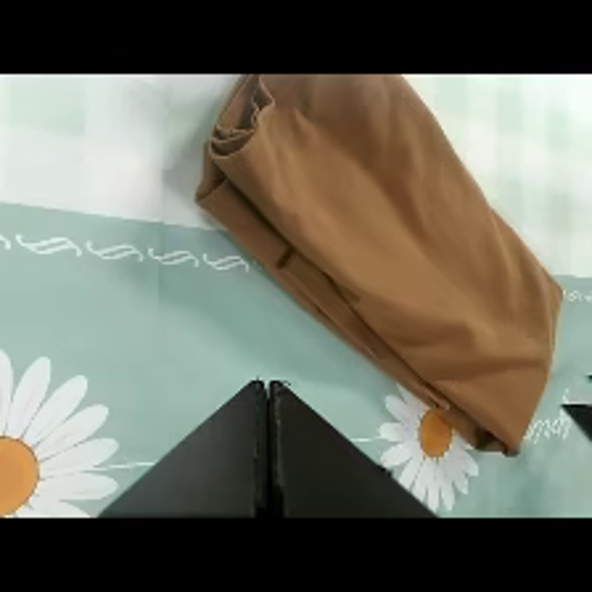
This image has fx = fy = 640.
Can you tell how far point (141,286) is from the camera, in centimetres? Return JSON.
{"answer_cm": 34.8}

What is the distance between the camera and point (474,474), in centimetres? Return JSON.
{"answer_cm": 50.5}

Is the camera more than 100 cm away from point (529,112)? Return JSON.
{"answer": false}

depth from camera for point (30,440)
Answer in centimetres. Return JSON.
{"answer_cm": 31.0}

